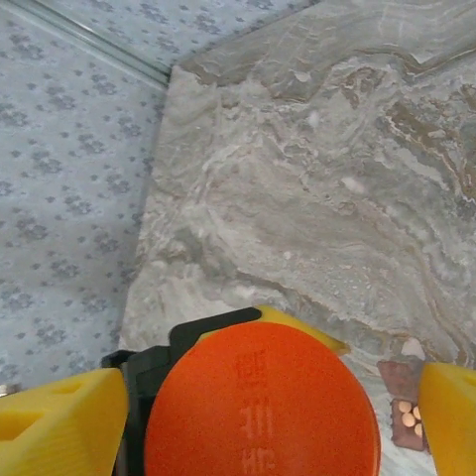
<question>how far left or right do the fingers have to go to be in line with the cap at (262,407)</question>
<answer>0.2 cm to the left.</answer>
<question>Compute the depth of the cap at (262,407) in camera coordinates.</question>
<answer>7.9 cm.</answer>
